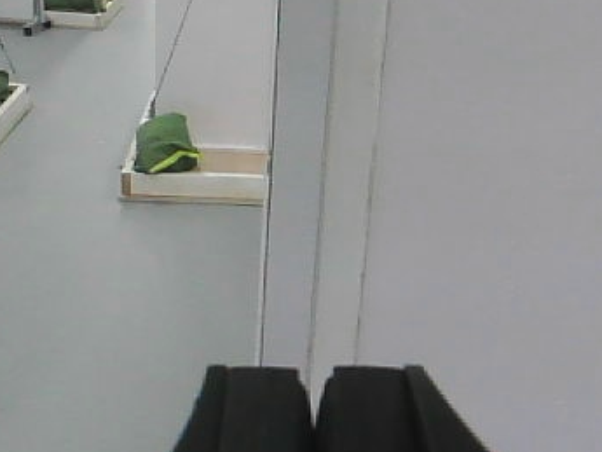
Say whether the surface at (140, 168) is located less than 180 cm from the camera that shot this.
[A] Yes
[B] No
B
Which lies at the greater depth: the surface at (465, 126) or the surface at (140, 173)?
[A] the surface at (140, 173)
[B] the surface at (465, 126)
A
Depth of the surface at (25, 212) from the viewer?
[A] 266.7 cm
[B] 188.4 cm
A
How far away does the surface at (365, 302) sit from the point where this was shot?
[A] 27.5 cm
[B] 55.4 cm
B
Quick one: depth of the surface at (267, 349)?
[A] 259.7 cm
[B] 55.0 cm
[C] 25.3 cm
[D] 119.5 cm
B
